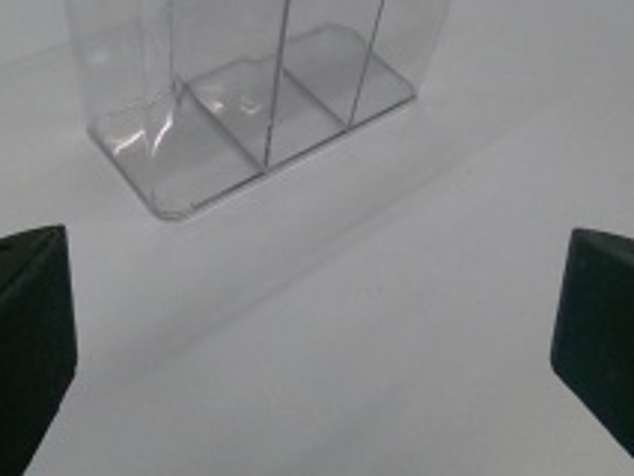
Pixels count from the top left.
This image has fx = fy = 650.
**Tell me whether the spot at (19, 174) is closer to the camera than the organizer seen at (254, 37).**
No

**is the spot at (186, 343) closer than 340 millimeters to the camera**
Yes

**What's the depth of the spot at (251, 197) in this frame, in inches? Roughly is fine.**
9

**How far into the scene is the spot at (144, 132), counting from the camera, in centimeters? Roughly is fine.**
19

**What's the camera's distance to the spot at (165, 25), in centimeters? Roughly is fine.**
16

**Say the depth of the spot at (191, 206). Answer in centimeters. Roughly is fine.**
22

